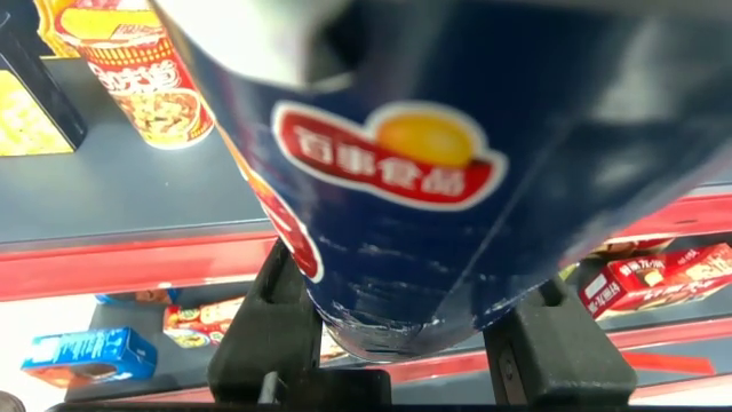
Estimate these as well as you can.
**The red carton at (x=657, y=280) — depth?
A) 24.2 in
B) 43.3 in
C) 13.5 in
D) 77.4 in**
A) 24.2 in

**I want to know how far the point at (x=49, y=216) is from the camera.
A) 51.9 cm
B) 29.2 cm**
B) 29.2 cm

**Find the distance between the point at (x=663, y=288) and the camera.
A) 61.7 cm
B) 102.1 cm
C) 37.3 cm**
A) 61.7 cm

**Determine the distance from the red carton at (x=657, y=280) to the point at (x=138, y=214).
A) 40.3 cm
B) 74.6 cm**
B) 74.6 cm

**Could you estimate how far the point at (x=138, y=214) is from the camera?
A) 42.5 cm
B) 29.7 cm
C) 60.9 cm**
B) 29.7 cm

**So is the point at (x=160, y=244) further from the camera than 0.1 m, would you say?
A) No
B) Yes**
B) Yes

